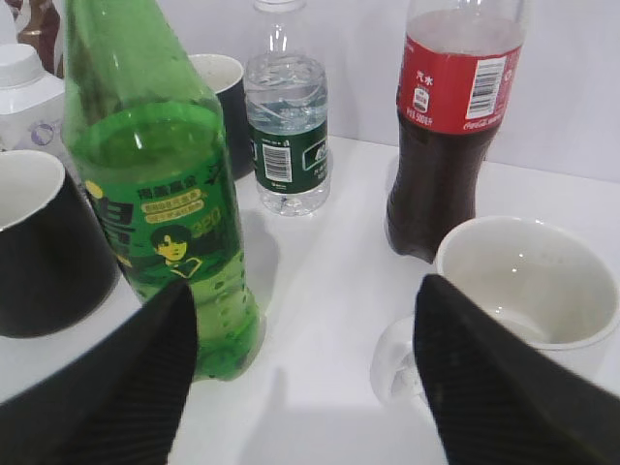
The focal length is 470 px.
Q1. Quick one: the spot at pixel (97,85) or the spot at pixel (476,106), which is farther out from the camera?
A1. The spot at pixel (476,106).

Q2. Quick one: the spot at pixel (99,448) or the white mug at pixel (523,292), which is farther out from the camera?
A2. The white mug at pixel (523,292).

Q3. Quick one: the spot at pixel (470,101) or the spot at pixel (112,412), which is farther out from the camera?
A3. The spot at pixel (470,101).

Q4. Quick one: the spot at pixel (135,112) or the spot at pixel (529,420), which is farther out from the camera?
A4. The spot at pixel (135,112).

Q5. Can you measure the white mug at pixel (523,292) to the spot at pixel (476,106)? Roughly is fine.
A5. 10 cm.

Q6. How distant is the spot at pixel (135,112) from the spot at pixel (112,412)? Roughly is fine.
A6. 11 cm.

